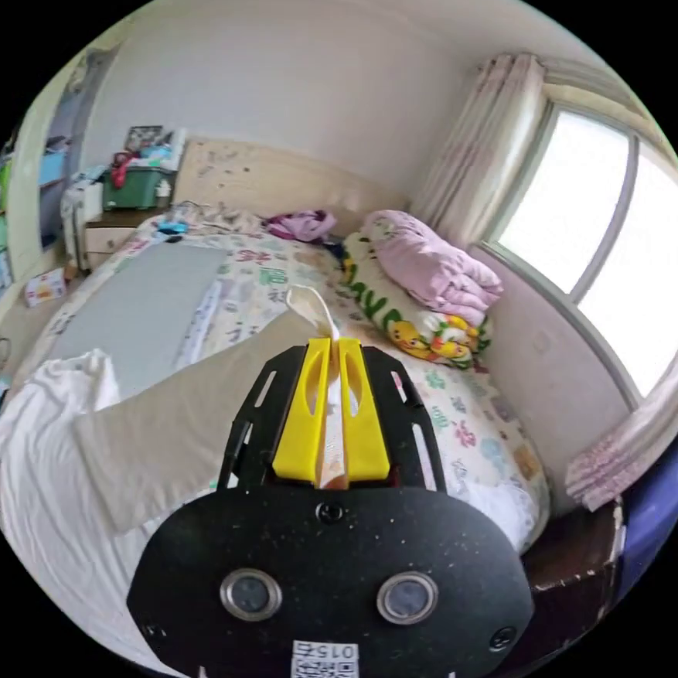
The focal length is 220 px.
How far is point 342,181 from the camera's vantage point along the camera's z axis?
5.394ft

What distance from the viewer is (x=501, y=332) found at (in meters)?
1.116

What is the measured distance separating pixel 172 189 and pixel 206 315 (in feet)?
5.021

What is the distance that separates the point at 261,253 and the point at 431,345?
105.1 cm

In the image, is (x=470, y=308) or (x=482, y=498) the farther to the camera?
(x=470, y=308)

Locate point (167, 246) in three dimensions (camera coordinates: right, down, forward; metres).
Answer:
(-0.948, -0.524, 0.918)

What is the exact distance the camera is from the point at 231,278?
892mm

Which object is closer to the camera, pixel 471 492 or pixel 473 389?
pixel 471 492

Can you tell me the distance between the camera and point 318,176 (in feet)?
5.159

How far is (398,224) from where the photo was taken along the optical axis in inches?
44.33

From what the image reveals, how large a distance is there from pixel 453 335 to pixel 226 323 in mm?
932

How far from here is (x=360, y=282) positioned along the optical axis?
115.6cm

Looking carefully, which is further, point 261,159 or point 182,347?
point 261,159

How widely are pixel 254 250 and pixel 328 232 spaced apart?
702 mm

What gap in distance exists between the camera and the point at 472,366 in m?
1.148

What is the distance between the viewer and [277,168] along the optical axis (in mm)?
1445

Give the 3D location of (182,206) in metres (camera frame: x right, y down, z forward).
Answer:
(-1.159, -0.995, 1.189)

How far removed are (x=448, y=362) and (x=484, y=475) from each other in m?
0.556

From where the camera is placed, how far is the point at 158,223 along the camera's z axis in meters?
1.011

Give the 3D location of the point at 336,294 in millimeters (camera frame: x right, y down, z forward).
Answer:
(-12, -234, 1118)

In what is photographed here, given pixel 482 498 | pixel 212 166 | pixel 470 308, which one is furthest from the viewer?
pixel 212 166

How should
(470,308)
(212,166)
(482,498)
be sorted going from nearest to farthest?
(482,498)
(470,308)
(212,166)

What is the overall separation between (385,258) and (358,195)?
1.154 m
